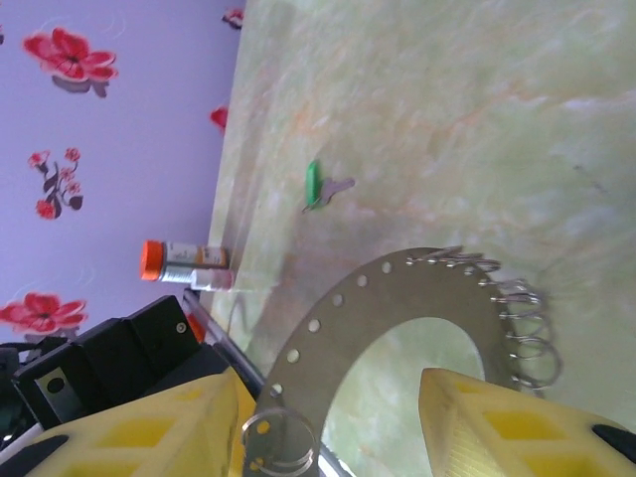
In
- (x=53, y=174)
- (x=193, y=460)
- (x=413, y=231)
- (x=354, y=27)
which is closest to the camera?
(x=193, y=460)

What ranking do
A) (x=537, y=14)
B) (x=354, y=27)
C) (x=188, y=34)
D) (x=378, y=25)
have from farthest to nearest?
1. (x=188, y=34)
2. (x=354, y=27)
3. (x=378, y=25)
4. (x=537, y=14)

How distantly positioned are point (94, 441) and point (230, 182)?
21.06 inches

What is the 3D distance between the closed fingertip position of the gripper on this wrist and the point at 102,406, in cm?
12.3

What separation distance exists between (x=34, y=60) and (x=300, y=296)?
21.00 inches

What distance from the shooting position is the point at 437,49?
0.837ft

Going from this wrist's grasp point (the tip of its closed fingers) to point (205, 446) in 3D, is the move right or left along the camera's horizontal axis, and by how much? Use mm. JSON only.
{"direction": "left", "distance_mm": 23}

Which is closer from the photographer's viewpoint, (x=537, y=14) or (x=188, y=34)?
(x=537, y=14)

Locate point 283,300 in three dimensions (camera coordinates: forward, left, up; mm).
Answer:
(396, 38, -63)

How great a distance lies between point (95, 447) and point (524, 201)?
7.88 inches

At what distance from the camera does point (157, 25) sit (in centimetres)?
62.5

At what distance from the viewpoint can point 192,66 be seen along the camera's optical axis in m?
0.663

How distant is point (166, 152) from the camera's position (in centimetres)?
66.4

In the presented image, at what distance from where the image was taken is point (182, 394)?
0.080m

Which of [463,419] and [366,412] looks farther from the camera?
[366,412]

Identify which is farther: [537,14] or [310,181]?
[310,181]

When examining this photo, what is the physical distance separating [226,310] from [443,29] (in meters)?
0.423

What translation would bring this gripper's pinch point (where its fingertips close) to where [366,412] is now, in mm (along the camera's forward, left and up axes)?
(182, -31, -88)

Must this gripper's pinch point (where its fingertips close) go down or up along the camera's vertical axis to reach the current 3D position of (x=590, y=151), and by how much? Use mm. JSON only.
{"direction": "up", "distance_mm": 76}

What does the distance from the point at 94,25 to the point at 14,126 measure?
0.632 feet

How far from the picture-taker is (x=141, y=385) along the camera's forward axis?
0.171 meters

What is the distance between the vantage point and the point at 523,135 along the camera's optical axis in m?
0.199

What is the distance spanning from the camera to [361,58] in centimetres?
32.6

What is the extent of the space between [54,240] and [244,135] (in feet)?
1.145

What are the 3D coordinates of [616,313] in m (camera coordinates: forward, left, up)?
(0.157, -0.122, -0.031)

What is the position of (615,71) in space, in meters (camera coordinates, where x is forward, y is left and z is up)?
(0.167, -0.128, 0.073)

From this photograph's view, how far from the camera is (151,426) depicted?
7.2 centimetres
